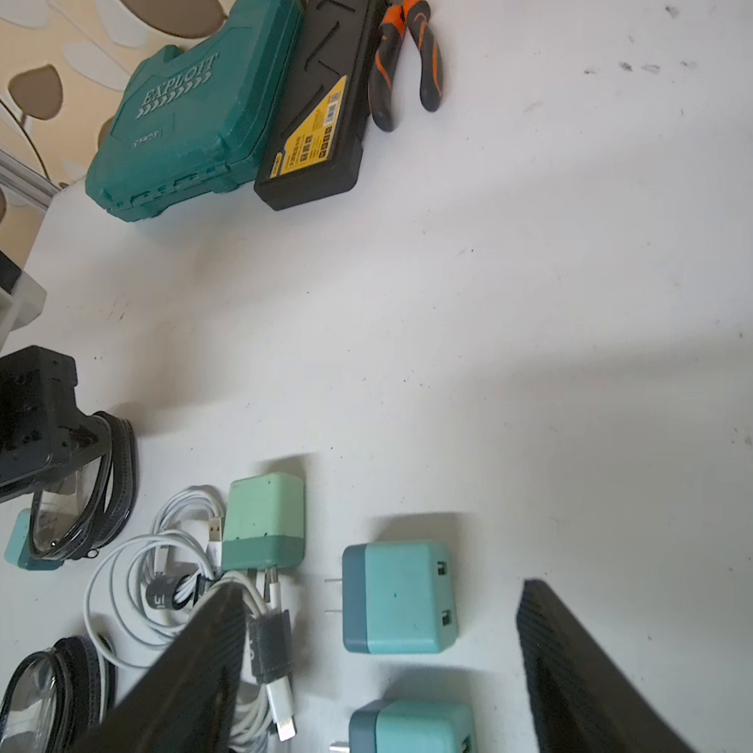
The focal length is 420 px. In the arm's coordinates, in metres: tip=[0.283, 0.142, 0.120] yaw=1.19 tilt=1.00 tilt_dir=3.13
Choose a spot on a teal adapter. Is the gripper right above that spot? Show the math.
Teal adapter: at (397, 576)
Going straight down, the gripper lands at: (501, 599)
Offset right in the picture ≈ -0.037 m
Offset up in the picture ≈ 0.008 m
Picture right, in the arm's axes = (cos(yaw), sin(yaw)) = (cos(1.19), sin(1.19)) = (0.372, 0.928)
Picture up, in the arm's axes = (-sin(yaw), cos(yaw)) = (-0.928, 0.372)
Move = offset right × picture right + offset up × picture up = -0.037 × (0.372, 0.928) + 0.008 × (-0.928, 0.372) = (-0.021, -0.031) m
Target = tip + move = (0.283, 0.142) + (-0.021, -0.031) = (0.262, 0.111) m
Distance to move = √((-0.021)² + (-0.031)²) = 0.037 m
Lined up (within 0.02 m)? 0.037 ≥ 0.02, so no
